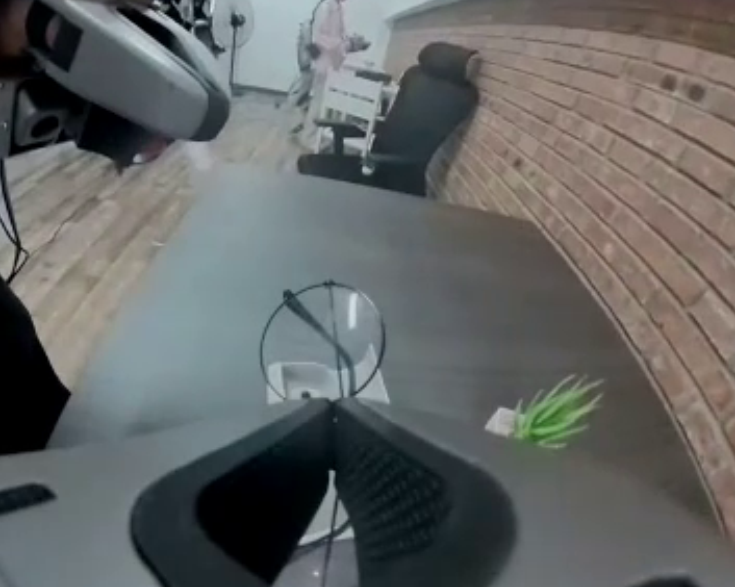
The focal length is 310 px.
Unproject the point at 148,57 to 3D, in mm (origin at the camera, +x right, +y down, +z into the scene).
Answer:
(-80, -85, 78)

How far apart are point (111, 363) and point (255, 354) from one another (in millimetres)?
153

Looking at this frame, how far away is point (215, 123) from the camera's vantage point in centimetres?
10.4

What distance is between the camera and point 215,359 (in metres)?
0.310

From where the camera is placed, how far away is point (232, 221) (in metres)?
0.483

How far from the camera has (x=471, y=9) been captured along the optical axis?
125.0 centimetres

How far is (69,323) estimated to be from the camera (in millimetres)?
963

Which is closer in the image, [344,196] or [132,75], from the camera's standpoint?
[132,75]

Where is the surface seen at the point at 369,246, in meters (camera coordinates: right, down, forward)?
(0.004, -0.080, 0.535)

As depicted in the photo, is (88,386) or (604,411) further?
(604,411)

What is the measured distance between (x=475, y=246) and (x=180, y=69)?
2.021 ft

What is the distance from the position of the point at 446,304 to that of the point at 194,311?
35.0 cm

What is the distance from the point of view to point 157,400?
25.8 centimetres

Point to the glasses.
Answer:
(325, 334)

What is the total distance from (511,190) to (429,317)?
74.4 cm

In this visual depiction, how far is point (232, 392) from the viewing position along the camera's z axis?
292 millimetres

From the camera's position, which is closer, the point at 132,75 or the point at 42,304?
the point at 132,75

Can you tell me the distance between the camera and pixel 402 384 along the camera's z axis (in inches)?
14.00
